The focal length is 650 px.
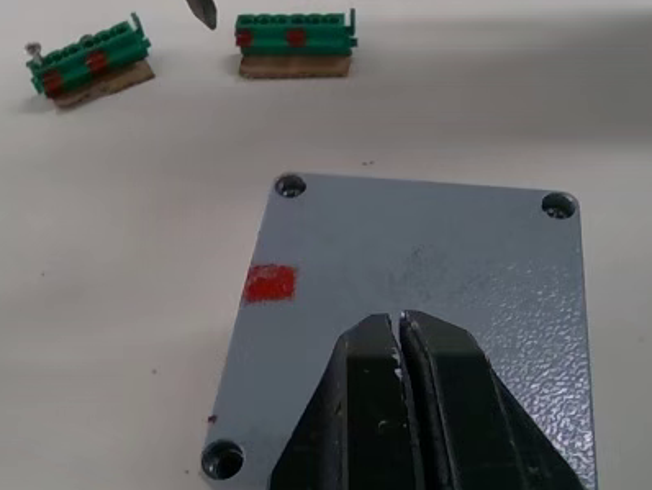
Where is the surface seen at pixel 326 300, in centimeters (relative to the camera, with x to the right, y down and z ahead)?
(0.0, 1.2, 13.4)

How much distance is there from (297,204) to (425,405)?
0.281 ft

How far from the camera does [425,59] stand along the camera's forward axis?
0.27 m

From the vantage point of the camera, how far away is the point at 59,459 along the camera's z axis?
6.92 inches

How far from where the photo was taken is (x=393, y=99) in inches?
10.26

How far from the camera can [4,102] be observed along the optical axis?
0.28m

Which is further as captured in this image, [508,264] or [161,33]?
[161,33]

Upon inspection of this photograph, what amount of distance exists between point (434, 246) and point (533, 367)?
0.110ft

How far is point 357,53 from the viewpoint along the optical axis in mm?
280

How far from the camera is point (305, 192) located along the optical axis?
15.2 cm

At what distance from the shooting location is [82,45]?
267mm

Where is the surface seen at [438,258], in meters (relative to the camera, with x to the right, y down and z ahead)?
(0.024, 0.003, 0.138)

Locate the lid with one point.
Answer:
[423,299]

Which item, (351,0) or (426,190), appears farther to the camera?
(351,0)

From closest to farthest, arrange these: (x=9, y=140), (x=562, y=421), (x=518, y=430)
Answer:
(x=518, y=430), (x=562, y=421), (x=9, y=140)

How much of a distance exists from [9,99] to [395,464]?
0.27m

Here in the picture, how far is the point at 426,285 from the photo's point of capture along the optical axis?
0.439 feet

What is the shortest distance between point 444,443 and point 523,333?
68 mm
